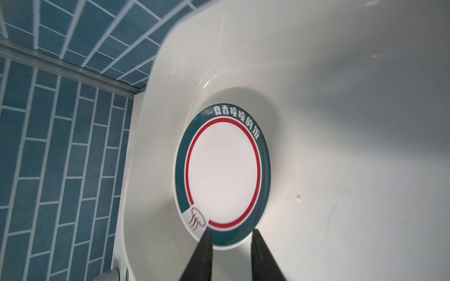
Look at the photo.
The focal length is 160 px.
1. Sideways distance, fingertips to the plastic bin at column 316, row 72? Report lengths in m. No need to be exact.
0.10 m to the right
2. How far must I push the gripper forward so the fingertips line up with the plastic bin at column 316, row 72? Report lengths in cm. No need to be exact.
12 cm
